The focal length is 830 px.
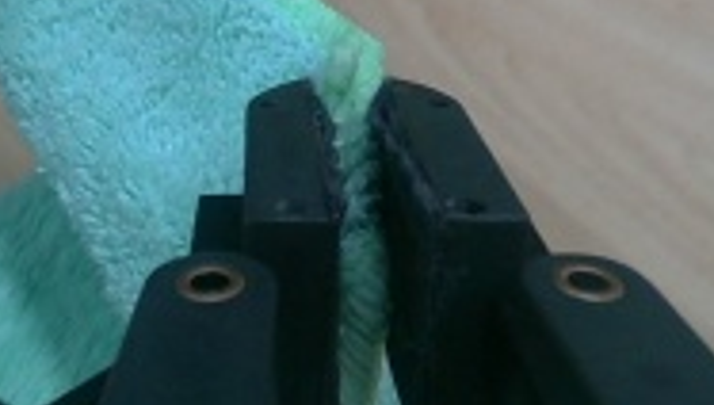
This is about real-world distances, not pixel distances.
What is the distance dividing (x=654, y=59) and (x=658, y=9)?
0.022 m

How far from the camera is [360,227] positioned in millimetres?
95

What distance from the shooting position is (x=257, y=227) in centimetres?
7.5

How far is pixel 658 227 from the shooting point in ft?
0.657

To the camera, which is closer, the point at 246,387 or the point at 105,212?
the point at 246,387

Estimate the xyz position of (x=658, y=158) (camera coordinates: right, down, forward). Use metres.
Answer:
(0.074, -0.011, 0.213)

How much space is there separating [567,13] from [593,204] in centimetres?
7.0

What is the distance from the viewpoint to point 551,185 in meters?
0.209

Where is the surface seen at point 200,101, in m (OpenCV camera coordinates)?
(-0.022, -0.014, 0.114)

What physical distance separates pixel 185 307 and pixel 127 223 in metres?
0.055

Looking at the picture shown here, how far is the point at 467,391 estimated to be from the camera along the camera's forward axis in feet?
0.273

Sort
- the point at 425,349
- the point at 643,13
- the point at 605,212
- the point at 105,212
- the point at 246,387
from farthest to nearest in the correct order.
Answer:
1. the point at 643,13
2. the point at 605,212
3. the point at 105,212
4. the point at 425,349
5. the point at 246,387

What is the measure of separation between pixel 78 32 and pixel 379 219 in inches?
2.72

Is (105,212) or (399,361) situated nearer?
(399,361)

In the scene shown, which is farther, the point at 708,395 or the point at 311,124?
the point at 311,124

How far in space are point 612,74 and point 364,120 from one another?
0.148 meters

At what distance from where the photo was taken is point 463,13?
24.8cm

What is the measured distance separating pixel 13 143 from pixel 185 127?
13.0 cm

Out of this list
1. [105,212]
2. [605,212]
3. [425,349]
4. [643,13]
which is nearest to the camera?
[425,349]

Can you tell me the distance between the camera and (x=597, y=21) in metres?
0.244

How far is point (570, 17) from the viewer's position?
9.68 inches

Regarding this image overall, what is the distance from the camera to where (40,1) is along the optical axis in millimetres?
139

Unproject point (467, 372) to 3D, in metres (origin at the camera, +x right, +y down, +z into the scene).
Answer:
(0.010, 0.016, 0.082)
